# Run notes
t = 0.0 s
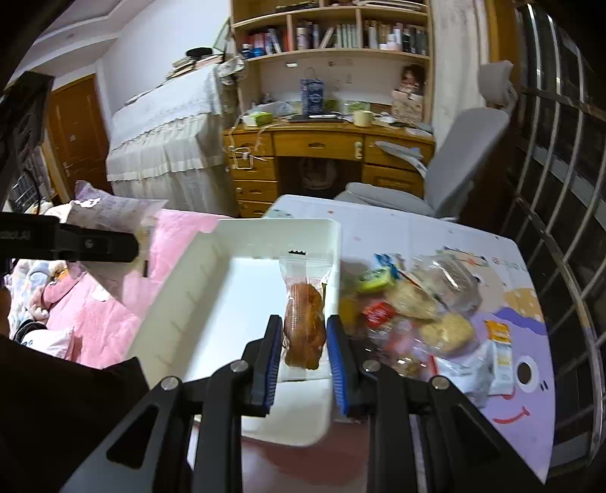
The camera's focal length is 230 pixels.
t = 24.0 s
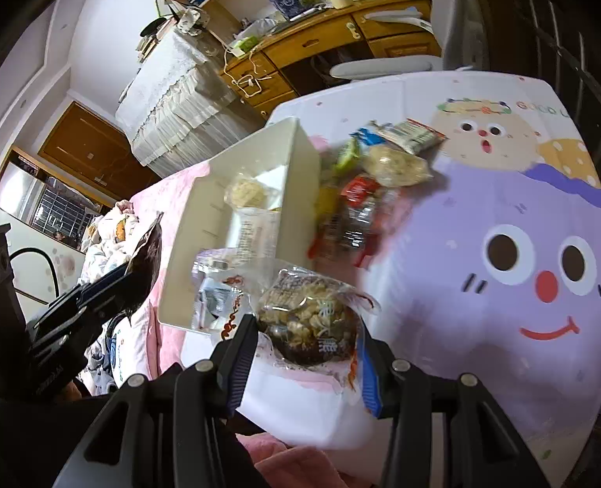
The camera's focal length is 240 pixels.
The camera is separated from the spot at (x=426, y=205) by 9.9in.
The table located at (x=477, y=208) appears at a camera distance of 8.4in.
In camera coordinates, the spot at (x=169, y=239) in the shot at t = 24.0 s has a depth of 35.4in.
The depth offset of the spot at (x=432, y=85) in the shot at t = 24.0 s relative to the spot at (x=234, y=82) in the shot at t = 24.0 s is -31.6in.
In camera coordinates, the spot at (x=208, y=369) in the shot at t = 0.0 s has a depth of 10.9in.
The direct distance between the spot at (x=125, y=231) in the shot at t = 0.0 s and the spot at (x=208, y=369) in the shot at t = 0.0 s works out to 9.3in.
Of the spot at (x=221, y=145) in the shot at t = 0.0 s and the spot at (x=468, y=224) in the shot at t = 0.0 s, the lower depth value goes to the spot at (x=468, y=224) in the shot at t = 0.0 s.
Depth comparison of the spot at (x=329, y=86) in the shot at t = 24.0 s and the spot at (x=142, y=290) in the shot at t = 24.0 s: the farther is the spot at (x=329, y=86) in the shot at t = 24.0 s.
